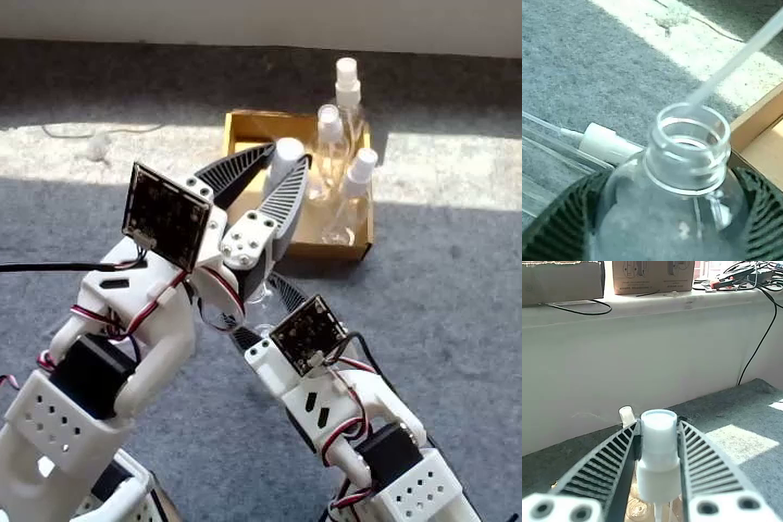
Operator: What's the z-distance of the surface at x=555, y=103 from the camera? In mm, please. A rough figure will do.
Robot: 290 millimetres
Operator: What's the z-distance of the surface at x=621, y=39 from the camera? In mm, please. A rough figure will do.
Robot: 354 millimetres
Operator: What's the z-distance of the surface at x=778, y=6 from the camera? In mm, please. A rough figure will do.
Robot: 437 millimetres
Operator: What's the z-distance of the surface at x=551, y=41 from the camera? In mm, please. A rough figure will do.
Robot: 340 millimetres
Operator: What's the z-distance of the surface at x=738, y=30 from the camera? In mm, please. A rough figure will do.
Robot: 391 millimetres
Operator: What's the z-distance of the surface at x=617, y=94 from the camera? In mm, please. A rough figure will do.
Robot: 305 millimetres
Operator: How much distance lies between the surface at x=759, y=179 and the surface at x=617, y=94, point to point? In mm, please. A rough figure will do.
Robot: 203 millimetres
